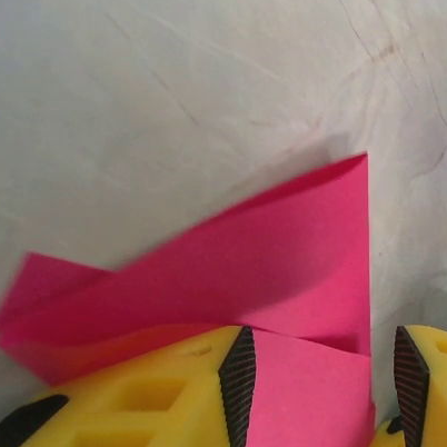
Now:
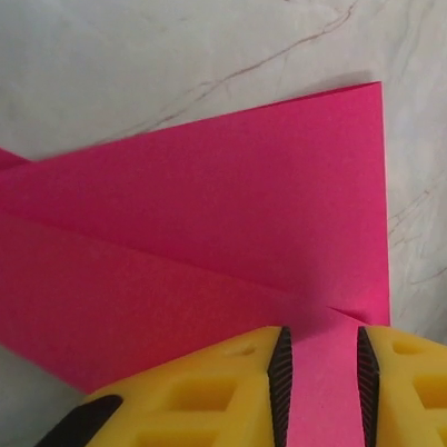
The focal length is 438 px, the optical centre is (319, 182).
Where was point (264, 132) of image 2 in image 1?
[251, 236]
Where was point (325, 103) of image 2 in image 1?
[299, 202]
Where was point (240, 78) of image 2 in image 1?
[232, 195]
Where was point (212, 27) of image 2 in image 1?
[211, 159]
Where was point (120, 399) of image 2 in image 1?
on the gripper
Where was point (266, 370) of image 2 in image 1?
on the gripper
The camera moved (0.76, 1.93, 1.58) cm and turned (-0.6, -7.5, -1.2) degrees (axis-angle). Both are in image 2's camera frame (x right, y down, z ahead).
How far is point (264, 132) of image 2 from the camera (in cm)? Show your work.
In image 1: (251, 236)
Lens distortion: small
Corrected for the turn = (251, 236) rotated by (0.6, 7.5, 1.2) degrees = (308, 230)
Parallax in y = 230 - 132 = 98 px
Pixels from centre = 230 - 182 = 48 px
Depth = (focal length * move down - pixels from centre * move ahead) / parallax = (438 * 1.93 - 48 * 1.58) / 98 = (845.34 - 75.84) / 98 = 769.5 / 98 = 7.9 cm
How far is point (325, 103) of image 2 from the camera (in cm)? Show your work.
In image 1: (299, 202)
Lens distortion: small
Corrected for the turn = (299, 202) rotated by (0.6, 7.5, 1.2) degrees = (356, 198)
Parallax in y = 198 - 103 = 95 px
Pixels from centre = 198 - 182 = 16 px
Depth = (focal length * move down - pixels from centre * move ahead) / parallax = (438 * 1.93 - 16 * 1.58) / 95 = (845.34 - 25.28) / 95 = 820.06 / 95 = 8.6 cm
